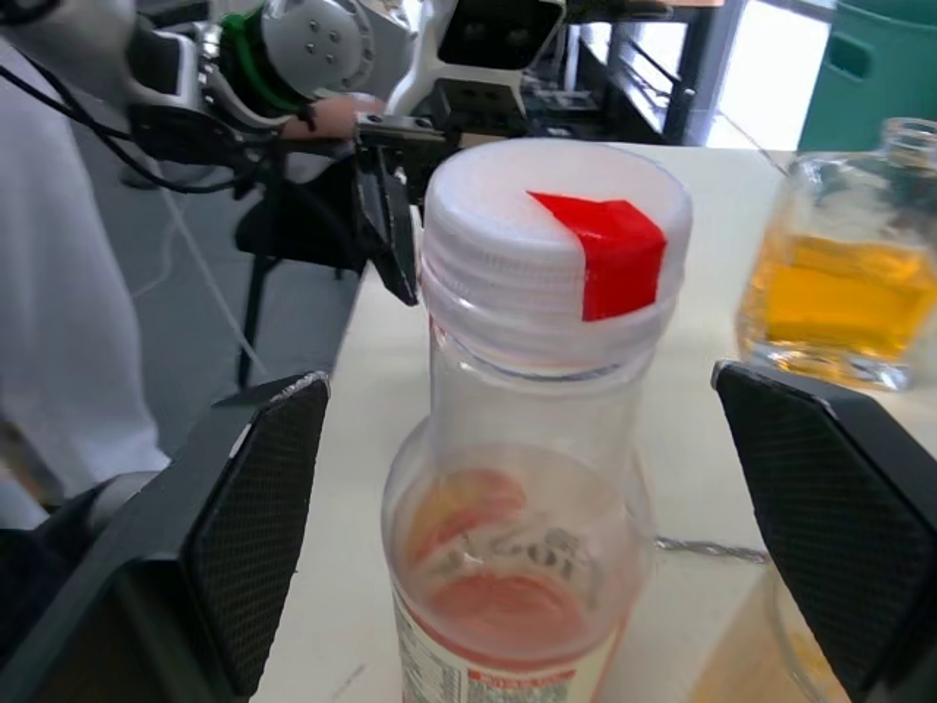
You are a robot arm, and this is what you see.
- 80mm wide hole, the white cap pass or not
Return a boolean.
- true
